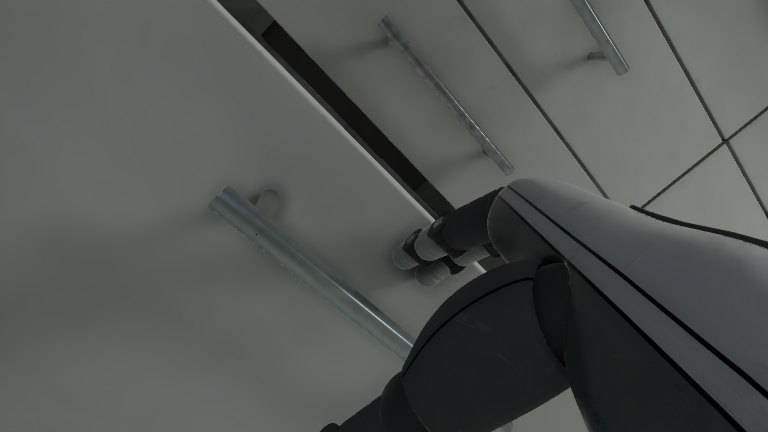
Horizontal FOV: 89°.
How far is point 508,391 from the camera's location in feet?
0.263

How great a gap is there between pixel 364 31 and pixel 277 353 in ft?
1.018

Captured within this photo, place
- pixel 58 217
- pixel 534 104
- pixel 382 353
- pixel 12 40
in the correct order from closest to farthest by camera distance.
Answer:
1. pixel 12 40
2. pixel 58 217
3. pixel 382 353
4. pixel 534 104

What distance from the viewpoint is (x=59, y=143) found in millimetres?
181

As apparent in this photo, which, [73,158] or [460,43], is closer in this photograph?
[73,158]

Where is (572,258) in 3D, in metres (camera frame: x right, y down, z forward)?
(0.038, 0.009, 0.079)

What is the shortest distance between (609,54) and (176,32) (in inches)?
15.04

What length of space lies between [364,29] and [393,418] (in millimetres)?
376

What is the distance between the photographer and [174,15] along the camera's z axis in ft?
0.548

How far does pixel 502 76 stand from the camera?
16.46 inches

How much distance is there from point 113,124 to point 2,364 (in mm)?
160

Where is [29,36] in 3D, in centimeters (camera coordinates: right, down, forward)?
(-14.9, -7.6, 16.4)

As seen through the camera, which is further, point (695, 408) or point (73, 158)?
point (73, 158)

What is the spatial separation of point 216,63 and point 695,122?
0.527 meters

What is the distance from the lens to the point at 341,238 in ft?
0.699

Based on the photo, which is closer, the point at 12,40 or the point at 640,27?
the point at 12,40

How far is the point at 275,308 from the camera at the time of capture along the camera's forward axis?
0.738 ft

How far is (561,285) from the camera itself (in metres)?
0.078

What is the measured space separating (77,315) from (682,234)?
268mm

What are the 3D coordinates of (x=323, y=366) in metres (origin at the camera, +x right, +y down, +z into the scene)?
(-0.038, 0.094, 0.244)

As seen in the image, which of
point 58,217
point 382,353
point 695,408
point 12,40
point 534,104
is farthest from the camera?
point 534,104

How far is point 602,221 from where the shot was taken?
0.082 meters

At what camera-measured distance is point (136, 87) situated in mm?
176
